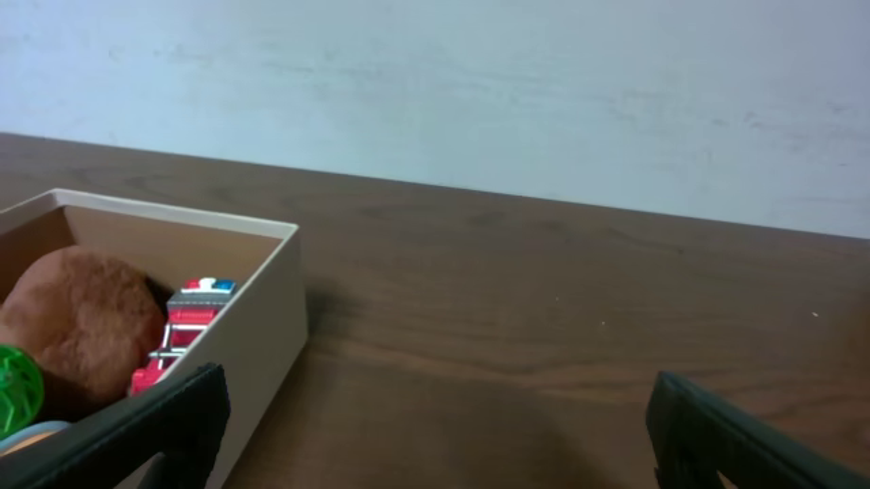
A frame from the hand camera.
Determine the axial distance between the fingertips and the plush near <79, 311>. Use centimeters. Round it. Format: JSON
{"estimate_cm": 13}

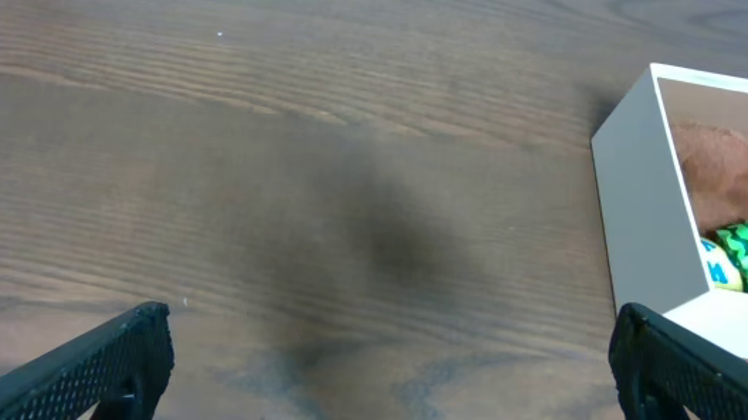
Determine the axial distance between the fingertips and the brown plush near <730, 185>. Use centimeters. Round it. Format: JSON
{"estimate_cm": 21}

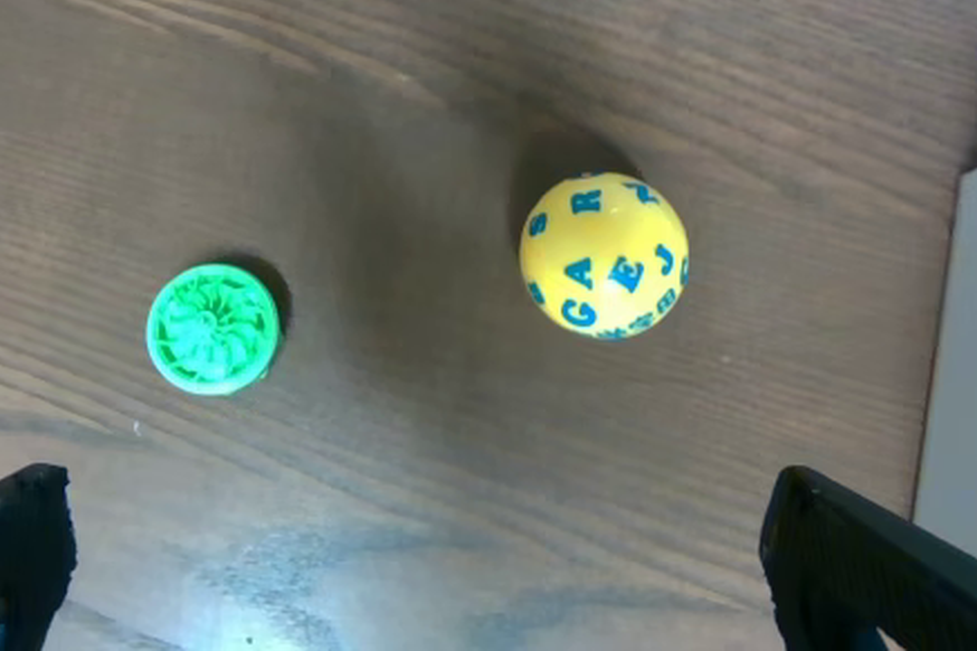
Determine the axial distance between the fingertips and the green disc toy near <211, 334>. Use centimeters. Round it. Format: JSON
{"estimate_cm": 17}

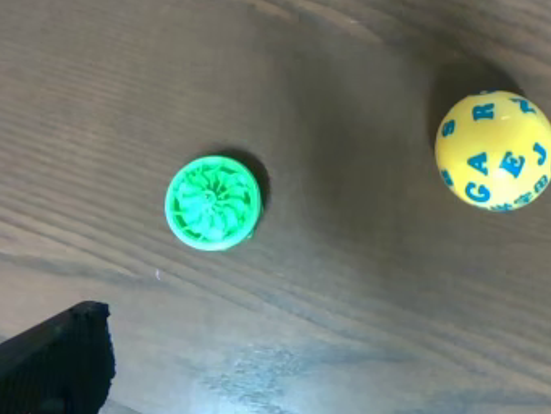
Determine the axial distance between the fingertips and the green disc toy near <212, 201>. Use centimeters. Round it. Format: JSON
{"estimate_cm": 17}

